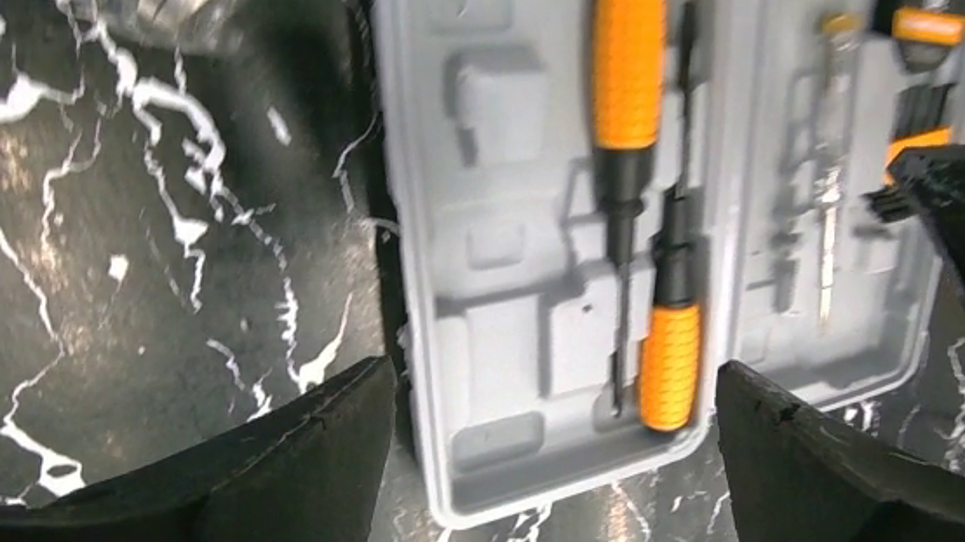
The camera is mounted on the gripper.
> Does the screwdriver located at <629, 18> sit on the left-hand side of the gripper in this picture? (Y/N)
N
> Tool tip moves 6 centimetres along its heading. Still short of the screwdriver located at <629, 18> afterwards? (Y/N)
Y
